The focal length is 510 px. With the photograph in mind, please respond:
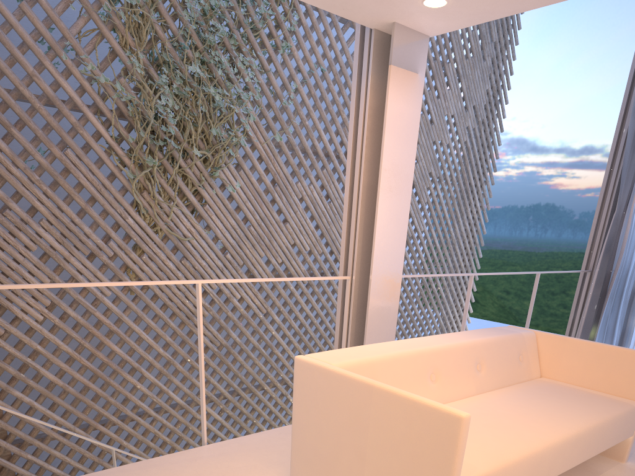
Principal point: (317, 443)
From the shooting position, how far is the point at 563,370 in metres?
1.70

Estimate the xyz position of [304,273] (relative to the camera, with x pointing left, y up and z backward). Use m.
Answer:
(0.09, 1.19, -3.57)

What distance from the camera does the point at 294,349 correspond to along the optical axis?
3.81m

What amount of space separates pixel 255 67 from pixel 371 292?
1.96 m

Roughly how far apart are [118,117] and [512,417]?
2.43 meters

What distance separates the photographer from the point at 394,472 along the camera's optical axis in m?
1.06

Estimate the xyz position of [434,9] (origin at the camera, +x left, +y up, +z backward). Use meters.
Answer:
(-0.30, 1.11, -1.31)

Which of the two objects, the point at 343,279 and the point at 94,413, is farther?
the point at 94,413

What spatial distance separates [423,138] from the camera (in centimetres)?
403

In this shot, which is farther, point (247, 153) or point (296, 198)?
point (296, 198)

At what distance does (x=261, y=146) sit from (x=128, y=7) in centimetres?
90

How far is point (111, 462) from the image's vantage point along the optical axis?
9.84 feet

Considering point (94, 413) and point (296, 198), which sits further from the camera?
point (94, 413)

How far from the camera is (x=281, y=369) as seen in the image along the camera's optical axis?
3775 millimetres

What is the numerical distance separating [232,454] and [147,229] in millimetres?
1741

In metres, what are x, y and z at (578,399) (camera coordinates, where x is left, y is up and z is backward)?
(-0.77, 0.13, -1.50)

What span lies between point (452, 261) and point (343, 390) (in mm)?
4433

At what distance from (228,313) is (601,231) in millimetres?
2176

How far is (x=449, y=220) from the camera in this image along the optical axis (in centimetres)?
464

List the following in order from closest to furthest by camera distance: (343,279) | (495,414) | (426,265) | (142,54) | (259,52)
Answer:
(495,414) → (343,279) → (142,54) → (259,52) → (426,265)

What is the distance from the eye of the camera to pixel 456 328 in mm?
5356

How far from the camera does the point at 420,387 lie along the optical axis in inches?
53.7

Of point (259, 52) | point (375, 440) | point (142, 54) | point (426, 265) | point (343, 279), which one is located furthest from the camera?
point (426, 265)
